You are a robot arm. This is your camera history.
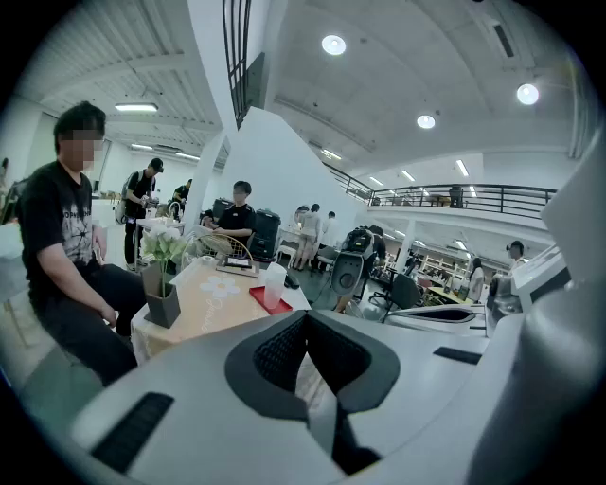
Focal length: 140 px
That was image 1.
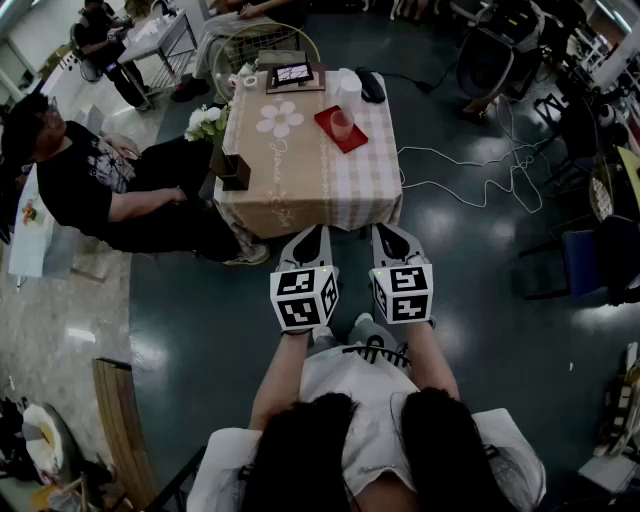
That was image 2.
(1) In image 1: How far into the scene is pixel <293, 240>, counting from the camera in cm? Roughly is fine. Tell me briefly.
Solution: 338 cm or so.
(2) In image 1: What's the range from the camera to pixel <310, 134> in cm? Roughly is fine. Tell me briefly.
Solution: Its depth is about 502 cm.
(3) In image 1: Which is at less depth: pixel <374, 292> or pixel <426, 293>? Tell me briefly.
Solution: Looks like pixel <426, 293>.
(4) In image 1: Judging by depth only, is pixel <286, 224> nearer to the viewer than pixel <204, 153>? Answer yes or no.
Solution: no
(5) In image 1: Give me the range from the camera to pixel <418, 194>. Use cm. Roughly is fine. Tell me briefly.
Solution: Its depth is about 430 cm.
